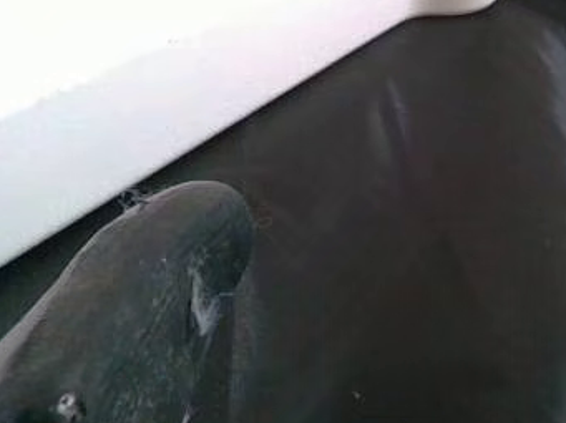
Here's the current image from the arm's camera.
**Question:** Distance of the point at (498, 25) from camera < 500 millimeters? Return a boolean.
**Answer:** true

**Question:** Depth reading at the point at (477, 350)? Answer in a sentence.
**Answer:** The point at (477, 350) sits 141 millimeters from the camera.

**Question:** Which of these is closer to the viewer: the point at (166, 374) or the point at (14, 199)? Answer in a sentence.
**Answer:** For the point at (166, 374) versus the point at (14, 199), closer to the camera is the point at (166, 374).

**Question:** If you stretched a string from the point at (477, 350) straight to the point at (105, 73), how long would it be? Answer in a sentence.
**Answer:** The distance of the point at (477, 350) from the point at (105, 73) is about 105 millimeters.

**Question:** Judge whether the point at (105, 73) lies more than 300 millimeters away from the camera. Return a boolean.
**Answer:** false

